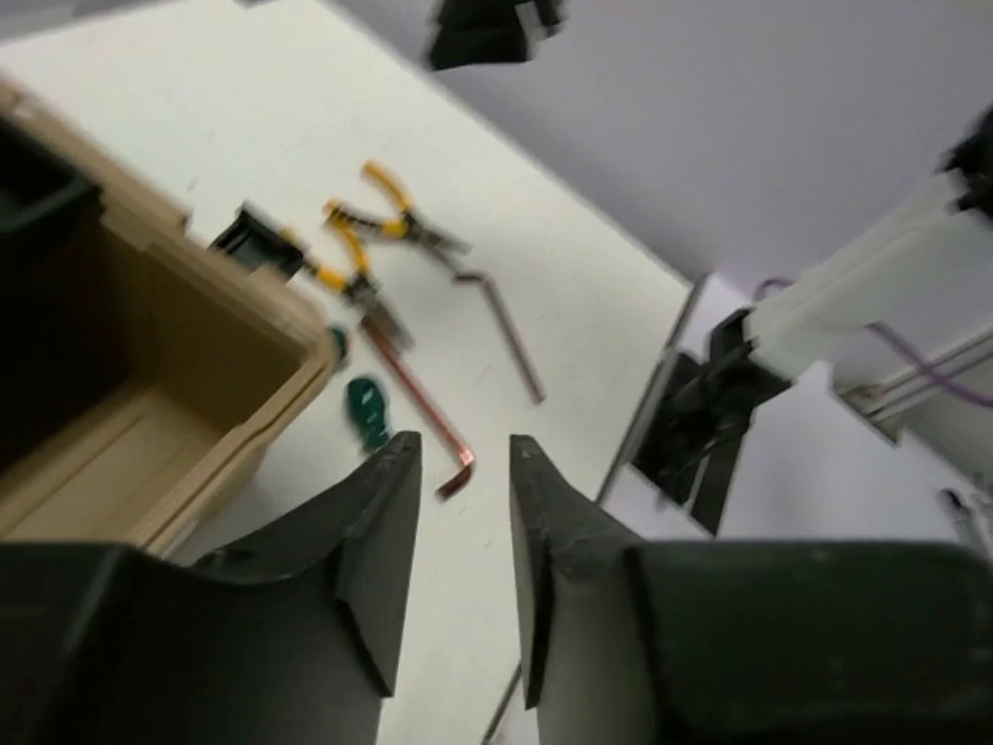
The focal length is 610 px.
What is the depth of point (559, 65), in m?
0.79
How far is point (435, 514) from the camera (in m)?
0.50
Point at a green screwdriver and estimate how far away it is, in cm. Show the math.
Position in the image: (363, 395)
Endpoints: (351, 419), (387, 407)
Apparent size = sqrt((387 - 351)^2 + (419 - 407)^2) = 38 px
Actual size ≈ 3.0 cm
Distance = focal length * actual size / apparent size = 610 * 3.0 / 38 = 48.2 cm
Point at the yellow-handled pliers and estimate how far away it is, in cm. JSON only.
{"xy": [408, 228], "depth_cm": 64.0}
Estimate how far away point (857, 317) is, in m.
0.49
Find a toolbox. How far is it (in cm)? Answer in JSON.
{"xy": [160, 360], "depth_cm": 41.3}
